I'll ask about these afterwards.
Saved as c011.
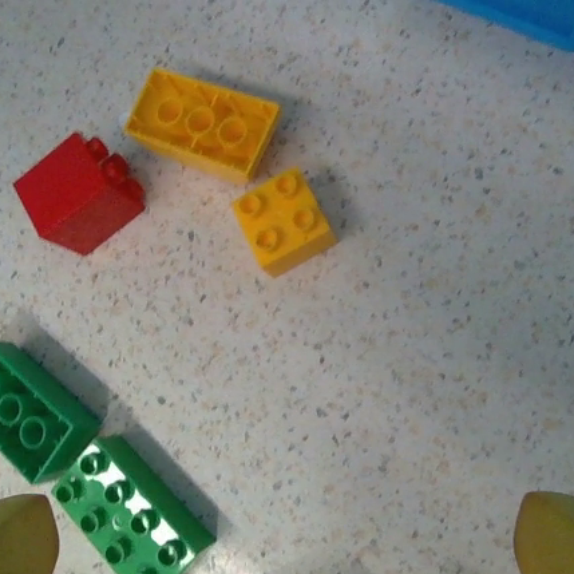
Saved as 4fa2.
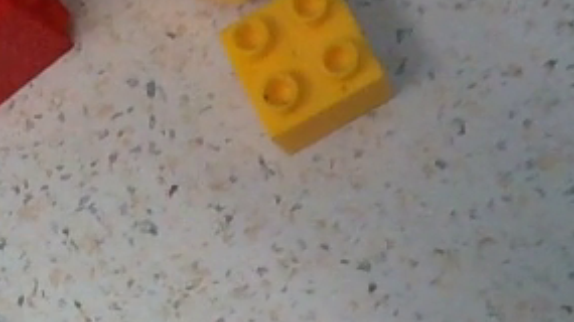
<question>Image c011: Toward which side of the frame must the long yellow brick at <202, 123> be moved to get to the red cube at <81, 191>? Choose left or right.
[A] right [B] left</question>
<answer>[B]</answer>
